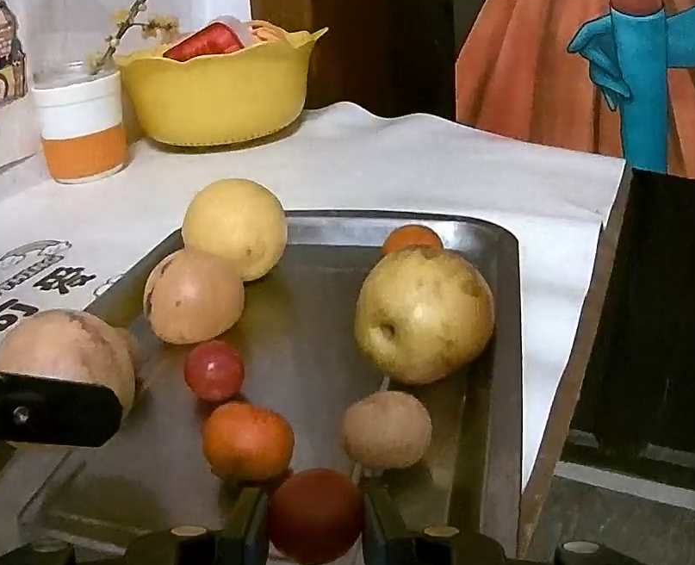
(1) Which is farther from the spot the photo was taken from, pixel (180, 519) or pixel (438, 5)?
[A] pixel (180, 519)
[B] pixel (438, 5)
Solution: [B] pixel (438, 5)
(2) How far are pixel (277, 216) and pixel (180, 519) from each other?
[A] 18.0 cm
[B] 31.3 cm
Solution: [A] 18.0 cm
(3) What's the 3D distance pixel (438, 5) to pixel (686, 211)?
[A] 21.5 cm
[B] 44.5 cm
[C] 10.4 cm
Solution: [B] 44.5 cm
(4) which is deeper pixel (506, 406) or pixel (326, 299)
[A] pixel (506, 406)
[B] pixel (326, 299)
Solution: [B] pixel (326, 299)
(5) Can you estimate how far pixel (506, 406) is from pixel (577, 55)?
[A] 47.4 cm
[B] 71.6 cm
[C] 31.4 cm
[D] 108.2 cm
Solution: [B] 71.6 cm
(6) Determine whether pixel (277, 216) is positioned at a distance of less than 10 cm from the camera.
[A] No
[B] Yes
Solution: [A] No
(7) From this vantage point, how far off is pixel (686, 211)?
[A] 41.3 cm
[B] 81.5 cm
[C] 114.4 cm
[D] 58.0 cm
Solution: [B] 81.5 cm
